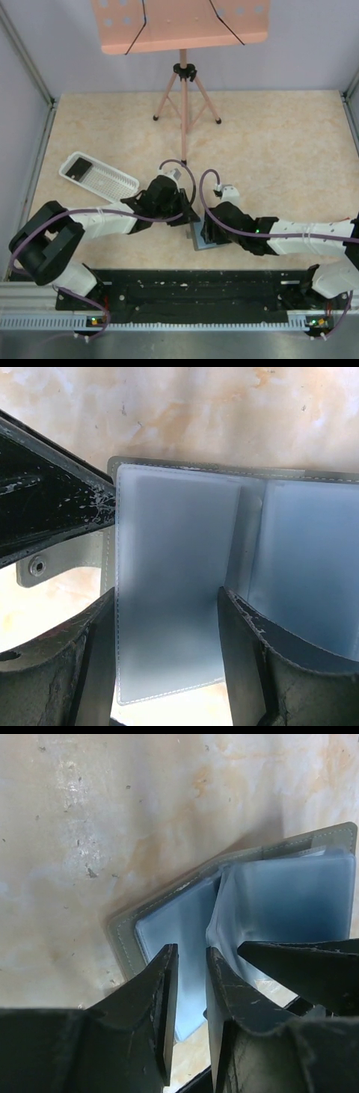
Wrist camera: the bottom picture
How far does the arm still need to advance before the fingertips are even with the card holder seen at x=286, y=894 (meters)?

Around 0.047 meters forward.

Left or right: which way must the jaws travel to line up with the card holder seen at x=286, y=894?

Going by the photo, right.

